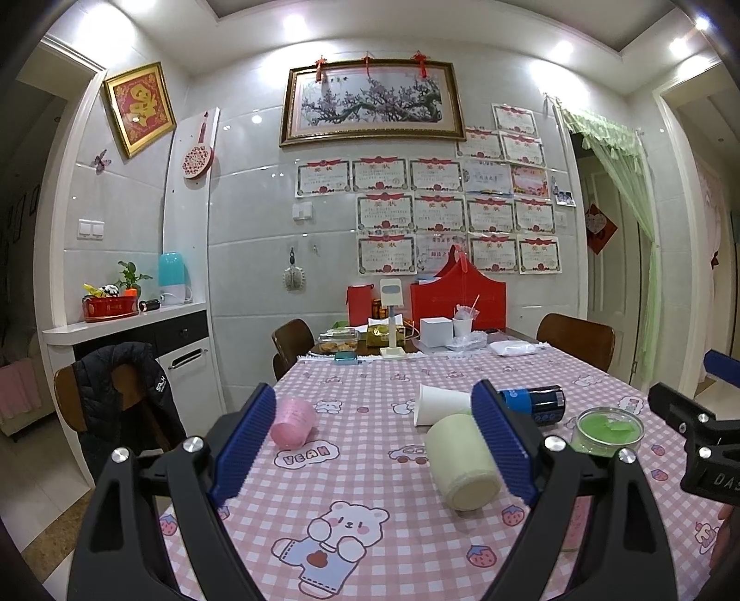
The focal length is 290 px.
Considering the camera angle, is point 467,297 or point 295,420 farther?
point 467,297

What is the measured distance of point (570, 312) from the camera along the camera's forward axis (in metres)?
1.350

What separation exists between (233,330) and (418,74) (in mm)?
1779

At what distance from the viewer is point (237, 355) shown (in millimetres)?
1424

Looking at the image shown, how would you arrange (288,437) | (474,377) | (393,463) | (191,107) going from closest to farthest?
1. (393,463)
2. (288,437)
3. (474,377)
4. (191,107)

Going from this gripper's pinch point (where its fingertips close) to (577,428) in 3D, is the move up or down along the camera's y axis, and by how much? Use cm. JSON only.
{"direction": "down", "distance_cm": 6.0}

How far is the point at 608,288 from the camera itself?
1737 millimetres

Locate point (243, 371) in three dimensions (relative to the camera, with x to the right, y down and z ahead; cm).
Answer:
(-71.4, 34.3, 143.5)

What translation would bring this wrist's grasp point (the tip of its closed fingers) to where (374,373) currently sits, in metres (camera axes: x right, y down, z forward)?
(0.004, 0.127, 0.586)

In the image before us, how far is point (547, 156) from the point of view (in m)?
1.242

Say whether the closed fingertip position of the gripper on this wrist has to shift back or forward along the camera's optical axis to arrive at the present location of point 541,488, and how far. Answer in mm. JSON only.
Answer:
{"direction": "back", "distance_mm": 73}

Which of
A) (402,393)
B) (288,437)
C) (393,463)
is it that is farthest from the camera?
(402,393)

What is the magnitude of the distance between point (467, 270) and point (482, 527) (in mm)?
1017

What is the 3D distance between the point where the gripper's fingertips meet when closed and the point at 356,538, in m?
0.211

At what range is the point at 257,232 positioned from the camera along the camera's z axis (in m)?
1.338

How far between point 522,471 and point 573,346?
3.376ft

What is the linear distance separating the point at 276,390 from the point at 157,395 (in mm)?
521

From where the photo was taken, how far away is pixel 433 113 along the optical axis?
1.222 m

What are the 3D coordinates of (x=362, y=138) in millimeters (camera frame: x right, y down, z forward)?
(-53, -871, 1266)

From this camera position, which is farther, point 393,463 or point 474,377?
point 474,377

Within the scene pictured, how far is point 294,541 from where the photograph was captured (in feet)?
0.674

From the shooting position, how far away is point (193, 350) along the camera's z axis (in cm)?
121.8

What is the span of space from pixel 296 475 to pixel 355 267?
111.3cm

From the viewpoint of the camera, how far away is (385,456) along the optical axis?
367 millimetres

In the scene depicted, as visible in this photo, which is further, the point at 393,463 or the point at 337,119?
the point at 337,119

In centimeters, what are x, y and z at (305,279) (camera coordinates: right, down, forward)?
(-32.8, -14.6, 136.2)

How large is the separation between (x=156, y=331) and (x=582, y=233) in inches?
88.40
